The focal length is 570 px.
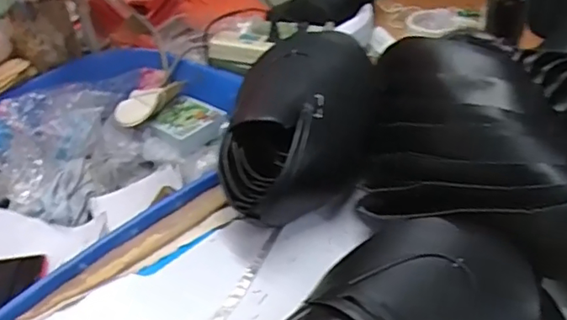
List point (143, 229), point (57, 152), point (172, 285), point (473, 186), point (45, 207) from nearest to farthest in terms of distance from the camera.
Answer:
point (473, 186) → point (172, 285) → point (143, 229) → point (45, 207) → point (57, 152)

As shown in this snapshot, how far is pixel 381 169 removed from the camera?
56.3cm

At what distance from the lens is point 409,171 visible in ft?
1.765

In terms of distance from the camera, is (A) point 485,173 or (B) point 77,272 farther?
(B) point 77,272

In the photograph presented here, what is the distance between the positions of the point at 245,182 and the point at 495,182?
0.237 meters

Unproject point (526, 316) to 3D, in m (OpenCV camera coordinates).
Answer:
(0.169, 0.109, 0.394)

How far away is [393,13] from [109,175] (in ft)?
2.258

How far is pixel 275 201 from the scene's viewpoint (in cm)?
55.2

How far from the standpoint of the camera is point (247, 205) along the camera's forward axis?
21.50 inches

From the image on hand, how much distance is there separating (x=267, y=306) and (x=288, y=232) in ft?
0.311

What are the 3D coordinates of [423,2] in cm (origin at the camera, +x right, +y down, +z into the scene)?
(31.5, -35.5, 127.4)

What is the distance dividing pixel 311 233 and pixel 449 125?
7.20 inches

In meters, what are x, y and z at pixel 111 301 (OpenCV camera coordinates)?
(-0.166, 0.137, 0.547)

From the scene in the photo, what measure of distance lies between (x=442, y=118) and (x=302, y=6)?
57.4 cm

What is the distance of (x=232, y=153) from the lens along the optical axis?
0.597 m

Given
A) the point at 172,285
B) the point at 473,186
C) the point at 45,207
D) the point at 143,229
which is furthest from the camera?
the point at 45,207

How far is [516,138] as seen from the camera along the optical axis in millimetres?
498

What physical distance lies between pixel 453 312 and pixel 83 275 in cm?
36.7

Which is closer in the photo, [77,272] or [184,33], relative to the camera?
[77,272]

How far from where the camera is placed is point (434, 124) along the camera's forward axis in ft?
1.774

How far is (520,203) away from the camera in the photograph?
0.473 meters

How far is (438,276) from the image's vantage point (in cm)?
40.8
